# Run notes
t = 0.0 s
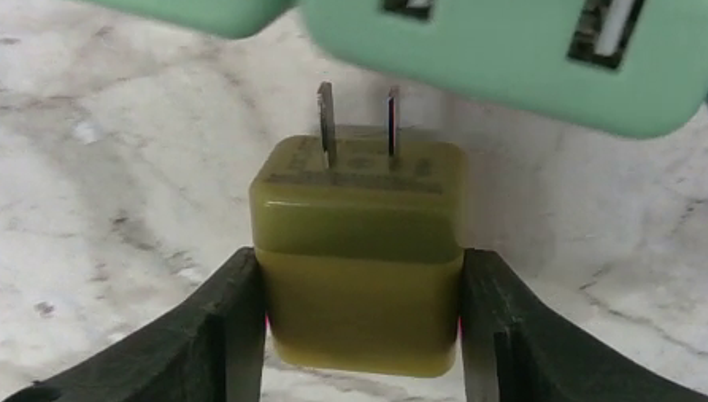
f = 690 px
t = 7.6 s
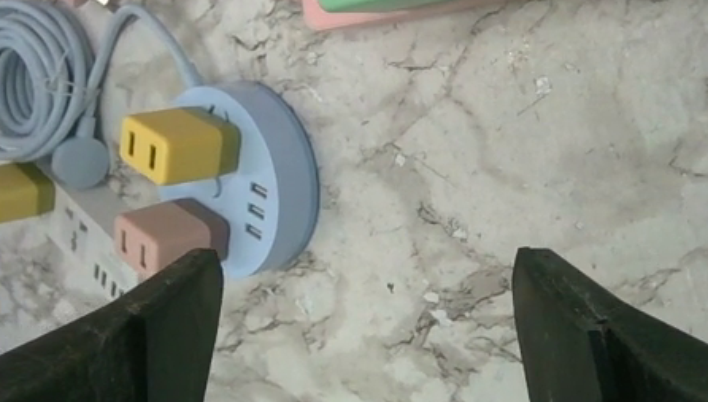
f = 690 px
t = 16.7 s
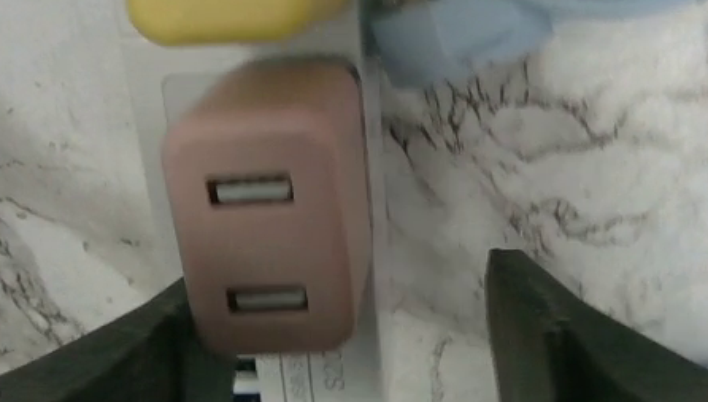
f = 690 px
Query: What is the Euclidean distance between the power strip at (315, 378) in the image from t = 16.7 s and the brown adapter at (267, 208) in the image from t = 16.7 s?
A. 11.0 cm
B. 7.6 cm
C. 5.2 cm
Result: B. 7.6 cm
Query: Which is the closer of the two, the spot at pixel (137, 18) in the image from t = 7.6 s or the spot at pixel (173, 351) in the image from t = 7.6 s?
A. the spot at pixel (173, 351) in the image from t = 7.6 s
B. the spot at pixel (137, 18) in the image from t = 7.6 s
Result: A. the spot at pixel (173, 351) in the image from t = 7.6 s
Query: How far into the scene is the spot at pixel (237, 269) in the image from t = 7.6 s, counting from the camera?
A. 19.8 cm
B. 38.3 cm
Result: B. 38.3 cm
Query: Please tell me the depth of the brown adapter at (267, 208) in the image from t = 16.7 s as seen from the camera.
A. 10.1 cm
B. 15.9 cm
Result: A. 10.1 cm
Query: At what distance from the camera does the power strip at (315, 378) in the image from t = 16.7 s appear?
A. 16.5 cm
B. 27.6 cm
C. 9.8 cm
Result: A. 16.5 cm
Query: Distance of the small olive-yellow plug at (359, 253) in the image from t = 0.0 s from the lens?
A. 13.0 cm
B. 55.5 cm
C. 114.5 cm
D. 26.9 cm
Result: A. 13.0 cm
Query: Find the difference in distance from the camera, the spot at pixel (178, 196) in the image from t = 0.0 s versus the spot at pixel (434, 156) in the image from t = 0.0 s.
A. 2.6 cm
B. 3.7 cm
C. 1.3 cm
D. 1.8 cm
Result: B. 3.7 cm
